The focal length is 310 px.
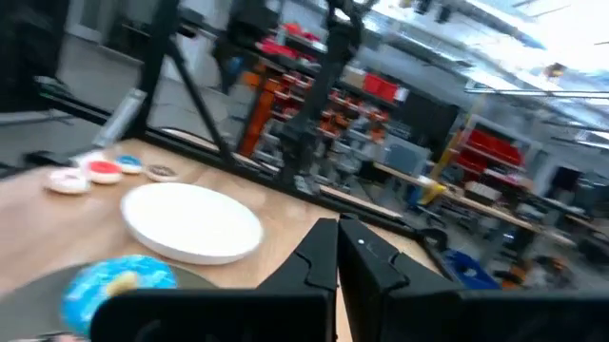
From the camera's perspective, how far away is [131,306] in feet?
0.111

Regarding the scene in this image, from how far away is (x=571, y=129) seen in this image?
4.118 meters

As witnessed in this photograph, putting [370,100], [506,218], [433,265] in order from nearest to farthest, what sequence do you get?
[433,265]
[370,100]
[506,218]

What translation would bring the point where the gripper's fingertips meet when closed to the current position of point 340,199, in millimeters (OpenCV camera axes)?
(77, 49, 684)

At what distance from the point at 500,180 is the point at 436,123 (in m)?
0.989

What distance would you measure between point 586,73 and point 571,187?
1.596m

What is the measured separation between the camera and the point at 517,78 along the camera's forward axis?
411.2cm

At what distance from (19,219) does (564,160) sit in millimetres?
5456

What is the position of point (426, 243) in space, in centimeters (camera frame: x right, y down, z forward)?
(29.1, 17.1, 74.0)

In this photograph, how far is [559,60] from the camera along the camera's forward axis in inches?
154.49

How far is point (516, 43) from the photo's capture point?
12.803 feet

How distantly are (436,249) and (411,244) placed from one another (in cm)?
6.2

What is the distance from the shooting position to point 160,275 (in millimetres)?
275

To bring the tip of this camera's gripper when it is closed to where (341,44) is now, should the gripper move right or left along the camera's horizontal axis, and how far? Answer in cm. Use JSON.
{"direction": "right", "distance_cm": 6.7}

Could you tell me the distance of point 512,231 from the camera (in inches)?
111.52

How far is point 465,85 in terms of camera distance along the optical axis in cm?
419.2

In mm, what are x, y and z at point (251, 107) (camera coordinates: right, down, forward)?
(-449, -535, 2542)

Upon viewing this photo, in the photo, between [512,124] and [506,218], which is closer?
[506,218]

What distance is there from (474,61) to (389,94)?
8.846 ft

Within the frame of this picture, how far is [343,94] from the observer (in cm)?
220.3

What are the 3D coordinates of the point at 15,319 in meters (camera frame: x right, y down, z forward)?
(-0.206, 0.105, 0.218)

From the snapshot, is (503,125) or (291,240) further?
(503,125)

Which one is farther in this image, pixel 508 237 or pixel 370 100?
pixel 508 237

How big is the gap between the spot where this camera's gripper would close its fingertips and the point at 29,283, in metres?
0.267

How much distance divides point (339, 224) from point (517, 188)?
12.973 feet

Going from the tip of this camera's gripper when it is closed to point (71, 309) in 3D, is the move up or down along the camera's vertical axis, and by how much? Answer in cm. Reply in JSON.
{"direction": "down", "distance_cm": 8.5}

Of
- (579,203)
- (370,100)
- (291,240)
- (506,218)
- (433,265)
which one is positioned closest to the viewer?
(291,240)
